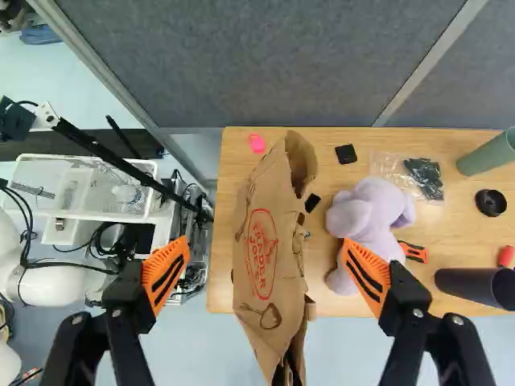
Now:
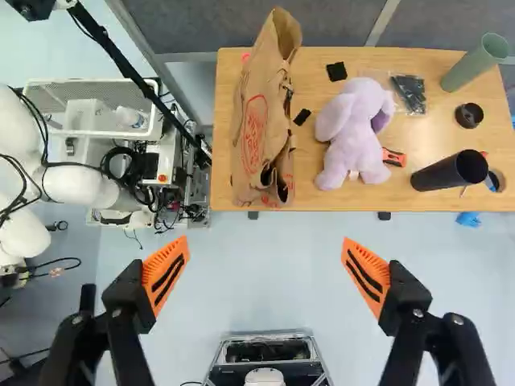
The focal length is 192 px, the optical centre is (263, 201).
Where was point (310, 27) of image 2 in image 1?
[318, 111]
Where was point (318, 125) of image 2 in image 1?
[329, 218]
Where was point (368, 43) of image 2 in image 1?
[378, 123]
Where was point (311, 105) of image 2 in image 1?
[320, 190]
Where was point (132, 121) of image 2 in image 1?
[128, 198]
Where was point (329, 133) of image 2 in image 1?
[343, 233]
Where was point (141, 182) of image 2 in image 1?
[133, 255]
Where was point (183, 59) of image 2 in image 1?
[188, 132]
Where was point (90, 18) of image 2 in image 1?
[77, 132]
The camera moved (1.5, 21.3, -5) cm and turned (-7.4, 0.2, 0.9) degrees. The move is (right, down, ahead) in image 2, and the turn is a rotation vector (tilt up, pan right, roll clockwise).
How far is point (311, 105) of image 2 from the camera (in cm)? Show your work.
Same point in image 1: (320, 190)
Lens distortion: small
With the camera's turn undone = (320, 190) rotated by (7.4, -0.2, -0.9) degrees = (320, 164)
Disparity in y = 164 - 105 = 59 px
Pixels from centre = 164 - 201 = -37 px
Depth = (focal length × move down - pixels from centre × move ahead) / disparity = (192 × 21.3 - (-37) × (-5)) / 59 = (4089.6 - 185) / 59 = 3904.6 / 59 = 66.2 cm
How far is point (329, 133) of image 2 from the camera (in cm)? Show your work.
Same point in image 1: (343, 233)
Lens distortion: small
With the camera's turn undone = (343, 233) rotated by (7.4, -0.2, -0.9) degrees = (342, 207)
Disparity in y = 207 - 133 = 74 px
Pixels from centre = 207 - 201 = 6 px
Depth = (focal length × move down - pixels from centre × move ahead) / disparity = (192 × 21.3 - 6 × (-5)) / 74 = (4089.6 - (-30)) / 74 = 4119.6 / 74 = 55.7 cm
